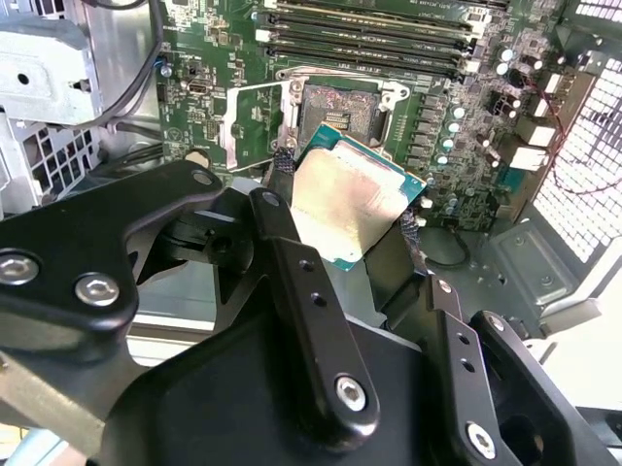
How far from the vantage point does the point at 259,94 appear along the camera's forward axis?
0.299 m

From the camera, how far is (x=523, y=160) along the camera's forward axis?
0.967 ft

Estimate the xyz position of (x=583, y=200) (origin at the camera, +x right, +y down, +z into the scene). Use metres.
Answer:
(0.182, -0.020, 0.254)

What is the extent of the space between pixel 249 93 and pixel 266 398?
0.901ft

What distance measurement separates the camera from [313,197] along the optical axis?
141mm

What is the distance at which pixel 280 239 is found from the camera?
0.091 m

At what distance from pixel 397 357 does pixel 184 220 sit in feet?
0.202

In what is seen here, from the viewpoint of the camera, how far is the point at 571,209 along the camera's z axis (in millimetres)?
264

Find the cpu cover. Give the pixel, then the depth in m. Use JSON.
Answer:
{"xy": [255, 120], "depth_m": 0.311}

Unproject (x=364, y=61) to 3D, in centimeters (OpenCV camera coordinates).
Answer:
(4.1, -12.4, 28.1)

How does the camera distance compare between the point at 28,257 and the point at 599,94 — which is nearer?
the point at 28,257

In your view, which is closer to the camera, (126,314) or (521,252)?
(126,314)

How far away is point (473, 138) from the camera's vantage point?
31.5cm

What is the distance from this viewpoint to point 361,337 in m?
0.083

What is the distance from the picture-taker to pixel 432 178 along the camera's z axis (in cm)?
33.1

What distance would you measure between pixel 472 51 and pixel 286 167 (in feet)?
0.672

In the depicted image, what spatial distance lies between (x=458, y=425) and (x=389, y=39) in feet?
0.878

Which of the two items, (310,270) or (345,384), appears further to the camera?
(310,270)
